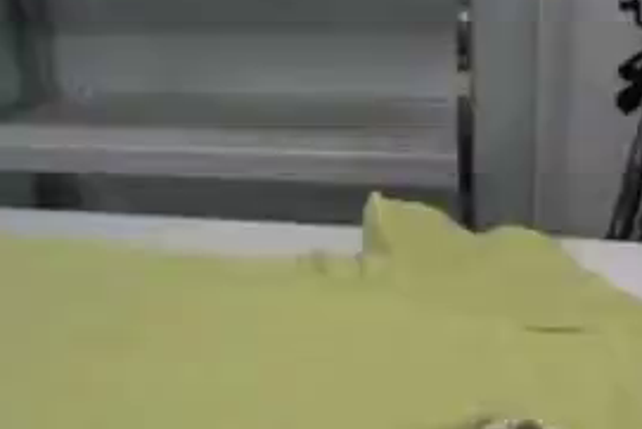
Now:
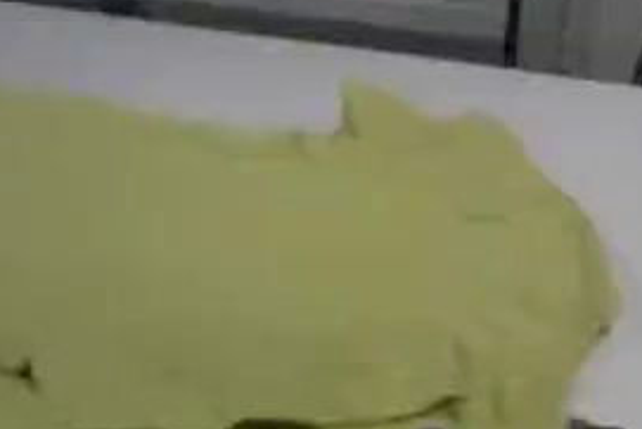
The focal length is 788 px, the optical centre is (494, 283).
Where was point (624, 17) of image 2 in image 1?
[594, 155]
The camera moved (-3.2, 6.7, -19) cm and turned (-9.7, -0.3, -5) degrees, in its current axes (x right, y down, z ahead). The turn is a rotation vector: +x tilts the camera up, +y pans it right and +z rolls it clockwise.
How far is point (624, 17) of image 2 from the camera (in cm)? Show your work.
Match in image 1: (594, 155)
Lens distortion: small
With the camera's turn undone = (594, 155) rotated by (9.7, 0.3, 5) degrees = (620, 23)
Shift in y = 23 - 17 = 6 px, too small to triangulate
Estimated depth ≈ 157.3 cm
